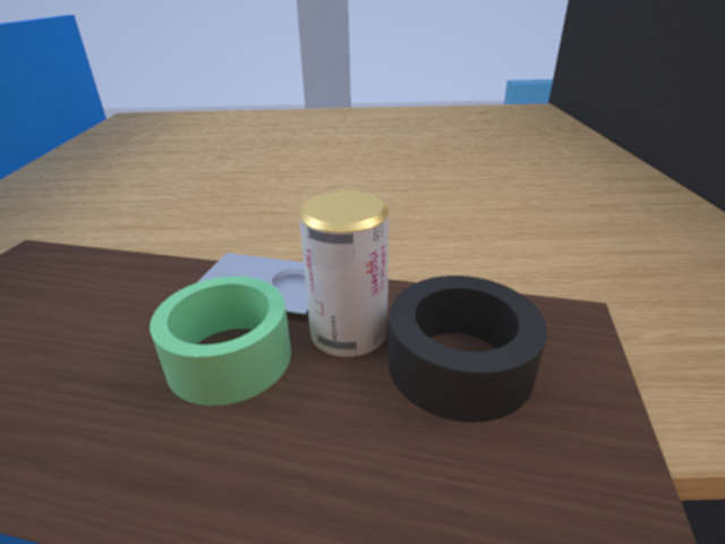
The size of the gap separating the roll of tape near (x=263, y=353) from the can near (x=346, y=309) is 1.8 cm.
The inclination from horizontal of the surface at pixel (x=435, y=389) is 90 deg.
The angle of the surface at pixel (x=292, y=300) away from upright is 90 deg.
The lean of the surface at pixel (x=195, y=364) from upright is 0 deg.
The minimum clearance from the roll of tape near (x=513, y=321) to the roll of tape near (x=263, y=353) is 8.0 cm.
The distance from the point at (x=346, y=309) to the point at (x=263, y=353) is 6.8 cm.
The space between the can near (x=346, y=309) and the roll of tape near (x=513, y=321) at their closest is 0.7 cm.
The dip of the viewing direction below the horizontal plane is 33 deg.
